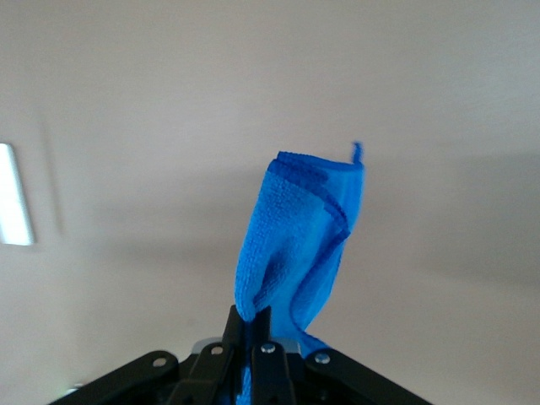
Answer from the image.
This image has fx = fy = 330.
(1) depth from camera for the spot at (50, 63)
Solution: about 60.7 centimetres
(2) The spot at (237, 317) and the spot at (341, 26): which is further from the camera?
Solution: the spot at (341, 26)
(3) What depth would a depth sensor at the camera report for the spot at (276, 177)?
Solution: about 14.4 centimetres
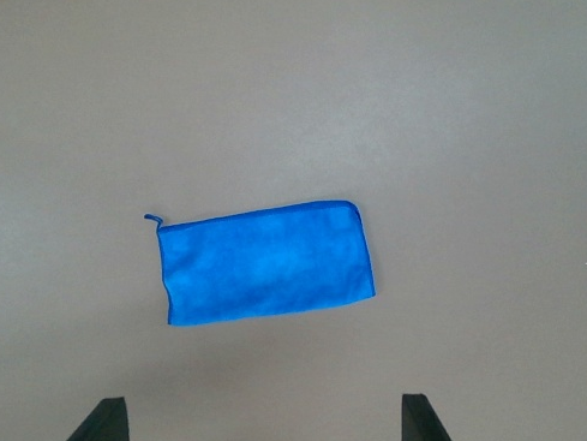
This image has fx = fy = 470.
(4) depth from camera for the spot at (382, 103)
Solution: about 65.4 centimetres
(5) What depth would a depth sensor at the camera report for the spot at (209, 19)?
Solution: about 65.1 centimetres
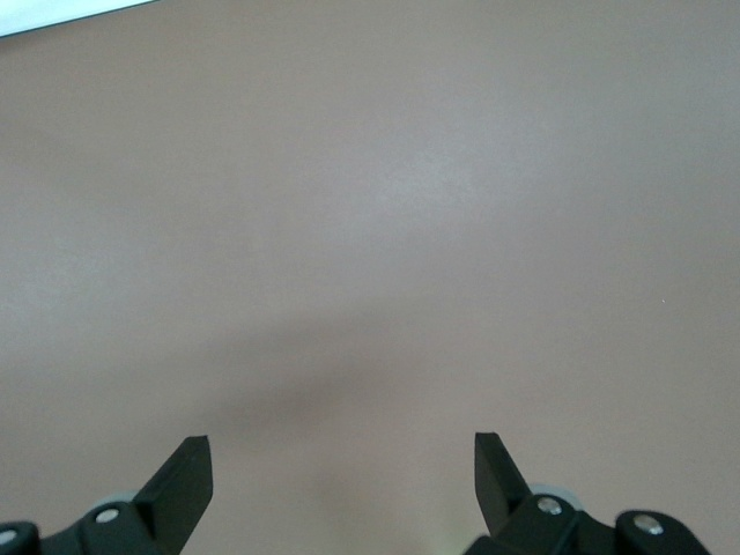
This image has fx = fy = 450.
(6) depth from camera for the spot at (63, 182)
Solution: about 65.4 centimetres
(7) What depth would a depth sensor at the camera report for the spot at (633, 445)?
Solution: about 67.7 centimetres
